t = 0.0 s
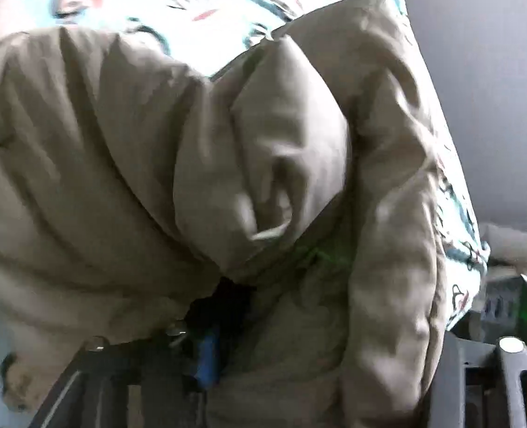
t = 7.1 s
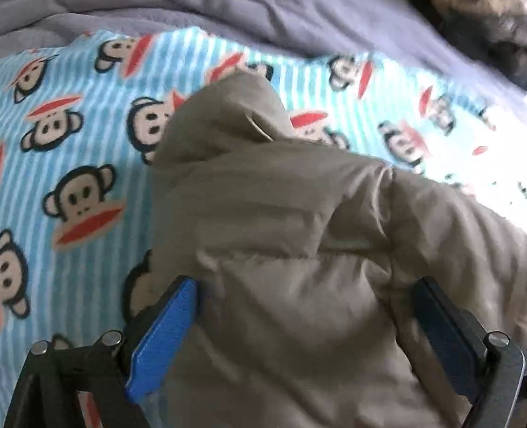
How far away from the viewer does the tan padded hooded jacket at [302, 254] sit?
The depth of the tan padded hooded jacket at [302, 254] is 13.3 centimetres.
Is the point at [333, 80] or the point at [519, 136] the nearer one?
Of the two, the point at [333, 80] and the point at [519, 136], the one nearest the camera is the point at [333, 80].
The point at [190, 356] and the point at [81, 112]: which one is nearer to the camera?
Of the point at [190, 356] and the point at [81, 112], the lower depth value goes to the point at [190, 356].
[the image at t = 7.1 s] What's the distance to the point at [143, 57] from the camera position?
From the lens, the point at [143, 57] is about 28.1 centimetres away.
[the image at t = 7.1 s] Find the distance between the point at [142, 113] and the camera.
Measured from the camera, the point at [142, 113] is 26.8 centimetres away.
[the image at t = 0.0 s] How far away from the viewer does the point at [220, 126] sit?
The point at [220, 126] appears at a camera distance of 7.8 centimetres.
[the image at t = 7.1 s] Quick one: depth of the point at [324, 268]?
Measured from the camera, the point at [324, 268] is 13.2 centimetres away.
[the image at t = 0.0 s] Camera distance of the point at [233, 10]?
Seen from the camera, the point at [233, 10] lies at a depth of 30.4 centimetres.
